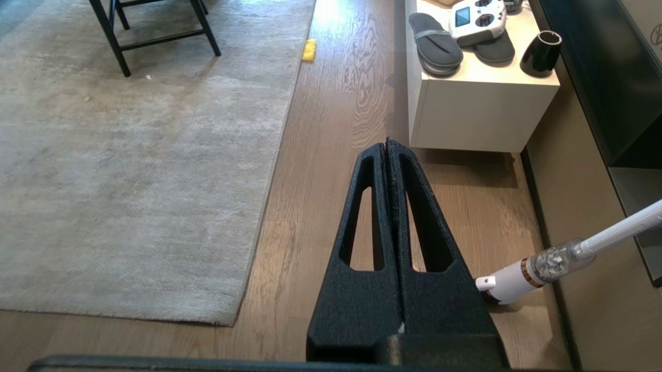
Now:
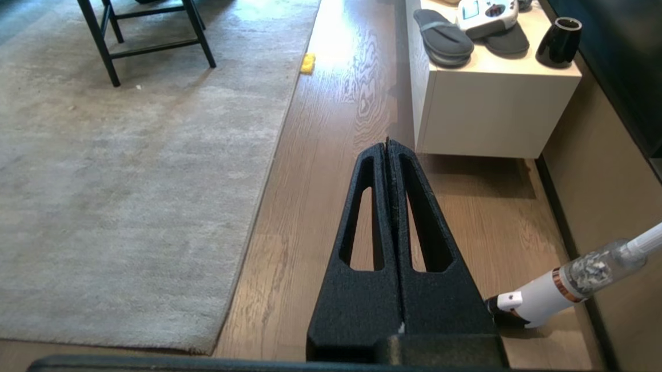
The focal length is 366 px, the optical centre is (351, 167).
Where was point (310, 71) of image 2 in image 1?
[311, 59]
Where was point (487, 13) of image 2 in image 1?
[477, 22]
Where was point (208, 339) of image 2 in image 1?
[230, 314]
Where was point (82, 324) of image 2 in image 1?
[122, 301]
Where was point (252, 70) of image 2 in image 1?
[256, 58]
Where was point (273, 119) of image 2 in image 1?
[278, 110]
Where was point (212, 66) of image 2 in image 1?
[217, 54]
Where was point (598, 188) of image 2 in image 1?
[569, 185]
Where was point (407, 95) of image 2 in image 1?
[403, 84]
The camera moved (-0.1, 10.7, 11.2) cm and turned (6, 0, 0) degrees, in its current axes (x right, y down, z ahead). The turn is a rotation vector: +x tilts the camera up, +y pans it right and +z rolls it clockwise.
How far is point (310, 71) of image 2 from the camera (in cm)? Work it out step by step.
Match in image 1: (311, 59)
Lens distortion: small
With the camera's turn undone = (311, 59) rotated by (-6, 0, 0) degrees = (312, 100)
Disparity in y = 100 - 71 = 29 px
Pixels from centre = 100 - 167 = -67 px
Depth = (focal length * move down - pixels from centre * move ahead) / disparity = (366 * 10.7 - (-67) * 11.2) / 29 = (3916.2 - (-750.4)) / 29 = 4666.6 / 29 = 160.9 cm
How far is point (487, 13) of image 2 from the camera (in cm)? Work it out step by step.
Match in image 1: (477, 22)
Lens distortion: small
With the camera's turn undone = (477, 22) rotated by (-6, 0, 0) degrees = (473, 65)
Disparity in y = 65 - 13 = 52 px
Pixels from centre = 65 - 167 = -102 px
Depth = (focal length * move down - pixels from centre * move ahead) / disparity = (366 * 10.7 - (-102) * 11.2) / 52 = (3916.2 - (-1142.4)) / 52 = 5058.6 / 52 = 97.3 cm
